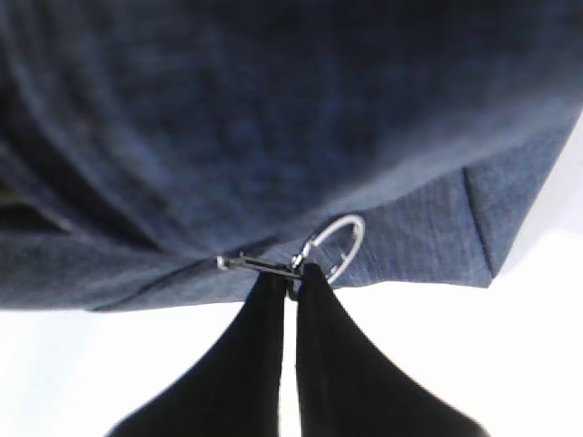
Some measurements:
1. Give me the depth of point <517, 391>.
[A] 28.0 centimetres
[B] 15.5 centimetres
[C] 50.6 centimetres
B
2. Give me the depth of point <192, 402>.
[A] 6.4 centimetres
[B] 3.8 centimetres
A
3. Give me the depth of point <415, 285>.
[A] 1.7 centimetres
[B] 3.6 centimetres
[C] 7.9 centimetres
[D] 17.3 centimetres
D
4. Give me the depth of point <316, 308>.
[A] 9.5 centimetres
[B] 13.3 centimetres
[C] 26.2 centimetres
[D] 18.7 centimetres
A
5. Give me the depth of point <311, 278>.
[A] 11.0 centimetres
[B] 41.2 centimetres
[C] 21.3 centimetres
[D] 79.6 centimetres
A
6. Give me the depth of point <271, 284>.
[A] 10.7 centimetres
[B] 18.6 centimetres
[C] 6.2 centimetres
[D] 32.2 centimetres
A
